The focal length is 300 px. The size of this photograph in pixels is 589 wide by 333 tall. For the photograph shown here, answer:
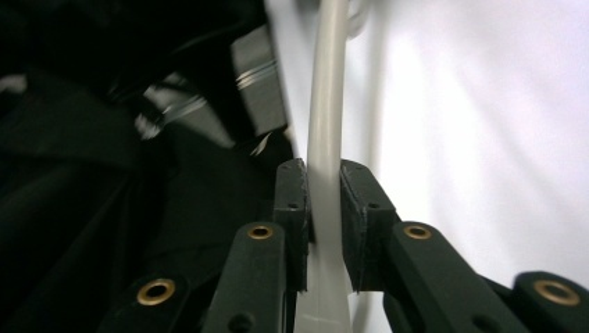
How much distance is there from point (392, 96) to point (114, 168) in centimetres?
24.2

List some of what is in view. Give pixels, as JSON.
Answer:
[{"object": "hanger", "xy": [327, 83]}]

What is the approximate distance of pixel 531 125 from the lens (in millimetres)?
206

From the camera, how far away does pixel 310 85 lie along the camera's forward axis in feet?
1.025

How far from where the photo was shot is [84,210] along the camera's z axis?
9.35 inches

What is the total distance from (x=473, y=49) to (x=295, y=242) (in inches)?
10.48

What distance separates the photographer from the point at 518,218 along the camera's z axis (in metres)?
0.180

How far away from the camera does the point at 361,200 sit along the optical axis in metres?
0.076

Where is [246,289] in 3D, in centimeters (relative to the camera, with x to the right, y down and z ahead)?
(-0.8, 2.2, 5.3)

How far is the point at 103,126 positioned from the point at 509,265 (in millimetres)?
323

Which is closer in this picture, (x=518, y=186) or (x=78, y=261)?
(x=518, y=186)

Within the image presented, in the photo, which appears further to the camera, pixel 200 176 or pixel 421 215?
pixel 200 176

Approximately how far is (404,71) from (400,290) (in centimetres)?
24.9

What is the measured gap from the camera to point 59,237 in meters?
0.227

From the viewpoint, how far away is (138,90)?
18.54 inches

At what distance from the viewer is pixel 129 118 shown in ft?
1.006

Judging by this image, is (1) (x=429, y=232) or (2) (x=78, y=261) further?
(2) (x=78, y=261)

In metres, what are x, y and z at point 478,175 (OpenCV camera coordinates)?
(0.124, 0.006, 0.202)
